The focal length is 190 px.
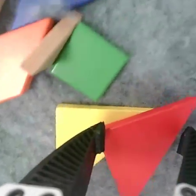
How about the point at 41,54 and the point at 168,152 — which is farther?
the point at 168,152

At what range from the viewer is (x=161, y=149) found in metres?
0.125

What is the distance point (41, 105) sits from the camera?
131 mm

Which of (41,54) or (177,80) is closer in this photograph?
(41,54)

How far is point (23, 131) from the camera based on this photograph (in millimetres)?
137

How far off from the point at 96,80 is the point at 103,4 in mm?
43

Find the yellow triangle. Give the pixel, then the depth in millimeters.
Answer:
(81,118), 124 millimeters

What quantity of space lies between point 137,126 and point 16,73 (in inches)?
3.04

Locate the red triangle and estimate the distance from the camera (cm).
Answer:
[145,144], 12.2 cm

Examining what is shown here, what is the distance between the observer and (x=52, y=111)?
13.2cm

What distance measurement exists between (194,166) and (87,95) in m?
0.069

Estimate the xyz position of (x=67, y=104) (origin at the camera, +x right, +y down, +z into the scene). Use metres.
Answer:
(-0.020, 0.004, 0.127)

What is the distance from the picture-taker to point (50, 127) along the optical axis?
0.136m

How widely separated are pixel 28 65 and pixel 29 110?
0.158 feet

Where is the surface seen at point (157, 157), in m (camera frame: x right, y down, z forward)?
(0.040, 0.041, 0.128)

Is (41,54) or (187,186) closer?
(187,186)

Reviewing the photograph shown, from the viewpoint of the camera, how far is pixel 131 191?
14.4 cm

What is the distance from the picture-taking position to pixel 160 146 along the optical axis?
0.406 ft

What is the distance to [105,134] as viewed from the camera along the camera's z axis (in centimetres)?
11.8
